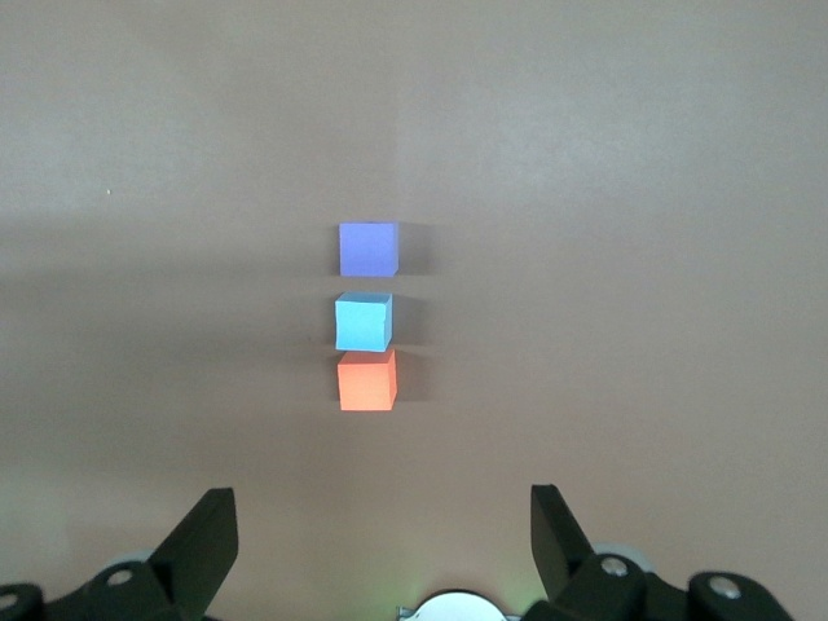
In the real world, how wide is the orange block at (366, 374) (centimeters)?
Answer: around 6.7 centimeters
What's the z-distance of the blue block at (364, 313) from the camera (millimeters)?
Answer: around 587 millimeters
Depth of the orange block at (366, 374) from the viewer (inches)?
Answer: around 23.7 inches
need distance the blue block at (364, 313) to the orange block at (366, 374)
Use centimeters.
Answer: around 7.5 centimeters
